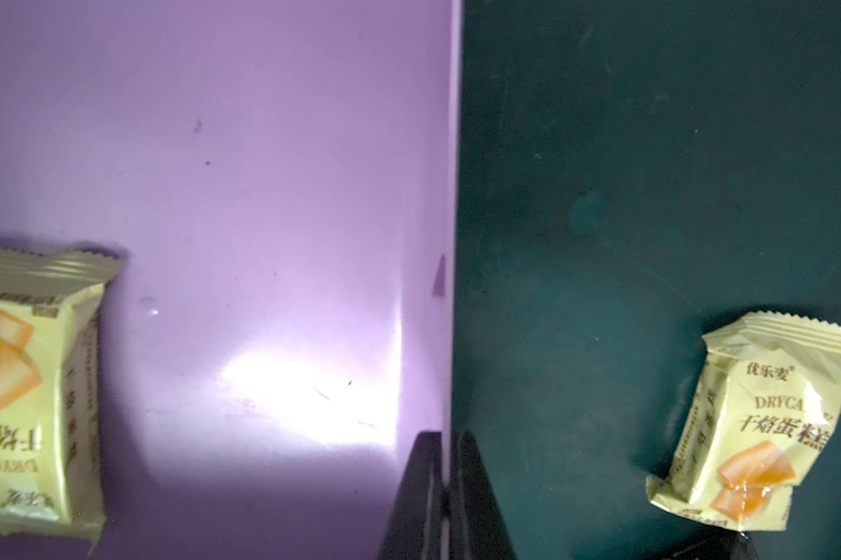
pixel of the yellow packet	(758, 427)
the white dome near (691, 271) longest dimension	not found
